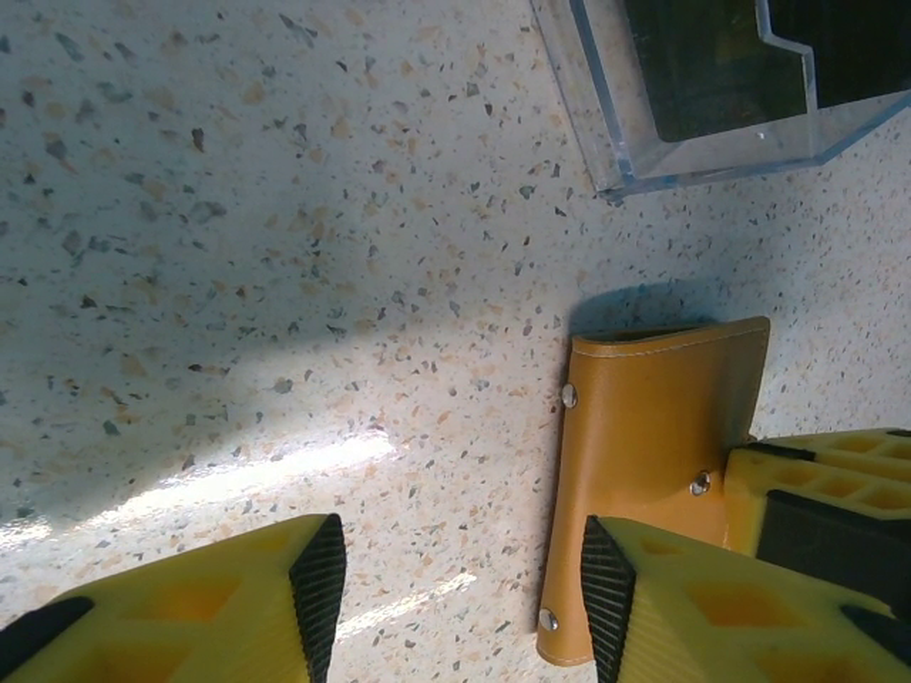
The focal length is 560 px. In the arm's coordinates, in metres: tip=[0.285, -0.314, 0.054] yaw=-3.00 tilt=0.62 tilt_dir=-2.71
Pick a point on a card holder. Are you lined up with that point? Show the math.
Card holder: pixel (655, 470)
Going straight down, the gripper lands at: (361, 445)
Error right in the picture ≈ 0.083 m
Error up in the picture ≈ -0.025 m
Picture right, in the arm's axes = (cos(yaw), sin(yaw)) = (cos(-3.00), sin(-3.00)) = (-0.990, -0.141)
Picture up, in the arm's axes = (-sin(yaw), cos(yaw)) = (0.141, -0.990)
Move = error right × picture right + error up × picture up = 0.083 × (-0.990, -0.141) + (-0.025) × (0.141, -0.990) = (-0.086, 0.013) m
New position = tip + move = (0.285, -0.314) + (-0.086, 0.013) = (0.199, -0.301) m
Distance to move = √((-0.086)² + 0.013²) = 0.087 m
Lined up (within 0.02 m)? 0.087 ≥ 0.02, so no
